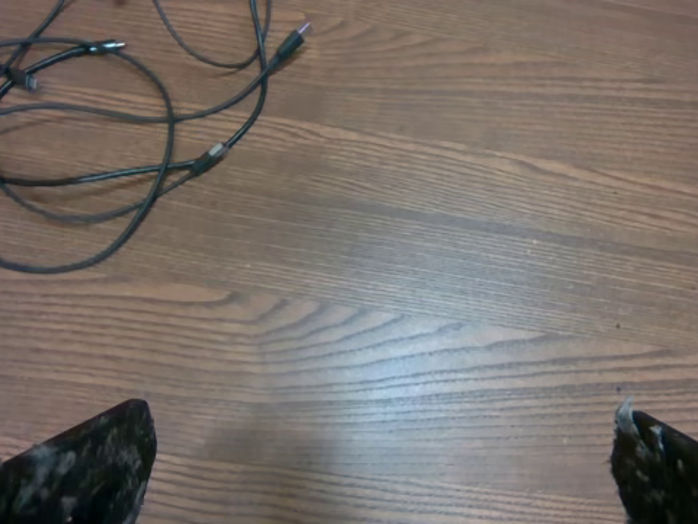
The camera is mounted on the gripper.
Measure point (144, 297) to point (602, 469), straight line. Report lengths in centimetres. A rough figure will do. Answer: 37 cm
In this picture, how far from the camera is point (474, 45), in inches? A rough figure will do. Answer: 18 in
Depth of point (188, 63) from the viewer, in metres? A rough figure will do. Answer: 0.44 m
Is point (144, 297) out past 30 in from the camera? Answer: no
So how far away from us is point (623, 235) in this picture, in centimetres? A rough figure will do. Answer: 40 cm
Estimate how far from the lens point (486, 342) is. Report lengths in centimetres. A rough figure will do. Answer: 37 cm
